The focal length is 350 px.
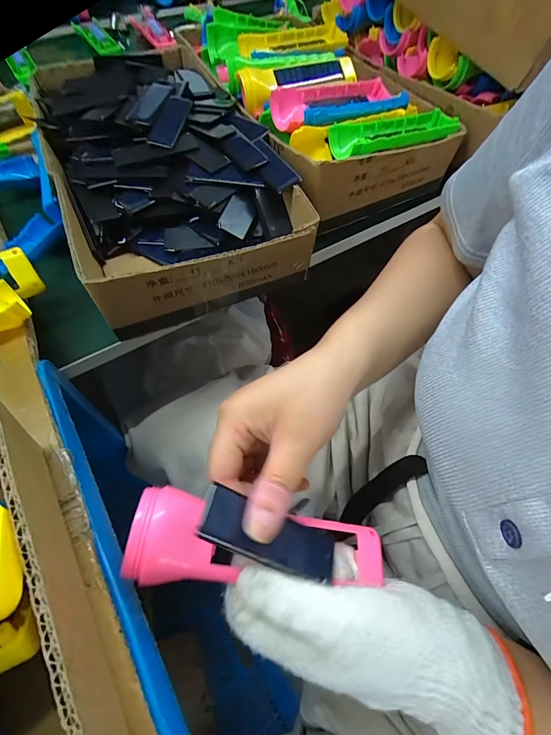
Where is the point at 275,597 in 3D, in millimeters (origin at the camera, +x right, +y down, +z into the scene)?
(0, 120, 181)

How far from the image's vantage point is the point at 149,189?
37.6 centimetres

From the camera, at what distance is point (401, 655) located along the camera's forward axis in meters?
0.165

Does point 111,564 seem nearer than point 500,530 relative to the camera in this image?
No

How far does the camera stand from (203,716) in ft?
2.433

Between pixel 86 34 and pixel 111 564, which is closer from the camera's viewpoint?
pixel 111 564

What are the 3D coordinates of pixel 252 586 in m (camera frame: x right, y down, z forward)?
(-0.012, 0.117, 0.185)

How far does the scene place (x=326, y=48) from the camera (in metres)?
0.471

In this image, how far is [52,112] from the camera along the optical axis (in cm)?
42.1

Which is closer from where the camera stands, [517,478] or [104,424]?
[517,478]

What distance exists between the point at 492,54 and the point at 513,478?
0.525 metres

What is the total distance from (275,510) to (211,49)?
2.003 feet

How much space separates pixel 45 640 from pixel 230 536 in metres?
0.081

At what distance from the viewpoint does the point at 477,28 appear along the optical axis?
396 millimetres

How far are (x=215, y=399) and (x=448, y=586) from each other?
297 millimetres

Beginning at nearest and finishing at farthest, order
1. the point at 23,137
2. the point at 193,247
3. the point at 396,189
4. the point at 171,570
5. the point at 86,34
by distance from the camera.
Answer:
the point at 171,570, the point at 193,247, the point at 396,189, the point at 23,137, the point at 86,34

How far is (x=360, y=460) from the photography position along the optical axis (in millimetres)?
397

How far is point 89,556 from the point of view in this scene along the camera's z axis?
197 millimetres

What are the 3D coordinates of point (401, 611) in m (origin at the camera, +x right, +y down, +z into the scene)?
(0.064, 0.125, 0.176)

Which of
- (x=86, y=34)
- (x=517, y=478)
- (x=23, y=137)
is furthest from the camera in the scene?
(x=86, y=34)

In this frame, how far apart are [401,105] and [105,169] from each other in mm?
360

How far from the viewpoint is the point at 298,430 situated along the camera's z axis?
19.6cm

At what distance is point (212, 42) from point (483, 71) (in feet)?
1.179
